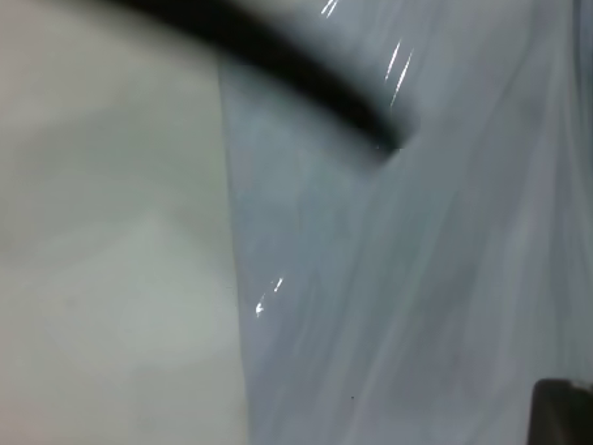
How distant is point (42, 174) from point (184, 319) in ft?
0.365

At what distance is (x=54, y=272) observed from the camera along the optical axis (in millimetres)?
354

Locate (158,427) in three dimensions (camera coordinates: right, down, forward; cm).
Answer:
(-5.4, 8.0, 31.0)

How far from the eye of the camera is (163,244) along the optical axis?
0.345 metres

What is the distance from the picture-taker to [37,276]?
0.355 meters

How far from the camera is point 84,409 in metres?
0.321

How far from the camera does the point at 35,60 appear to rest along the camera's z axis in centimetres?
41.2

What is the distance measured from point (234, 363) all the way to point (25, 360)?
0.091 m

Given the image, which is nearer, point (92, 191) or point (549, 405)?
point (549, 405)

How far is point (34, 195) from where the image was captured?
0.375 m

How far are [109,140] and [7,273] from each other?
0.077 metres

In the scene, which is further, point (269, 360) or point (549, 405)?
point (269, 360)

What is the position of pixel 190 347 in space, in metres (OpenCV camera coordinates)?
(-0.043, 0.051, 0.322)

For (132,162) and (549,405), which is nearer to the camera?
(549,405)

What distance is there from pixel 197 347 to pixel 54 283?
77mm

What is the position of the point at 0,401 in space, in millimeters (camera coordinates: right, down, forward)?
(-123, 75, 332)

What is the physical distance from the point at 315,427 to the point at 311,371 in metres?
0.022

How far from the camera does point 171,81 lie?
383 mm

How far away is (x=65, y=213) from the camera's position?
36.6 cm

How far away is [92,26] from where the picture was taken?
413mm

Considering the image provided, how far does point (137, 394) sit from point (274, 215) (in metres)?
0.096
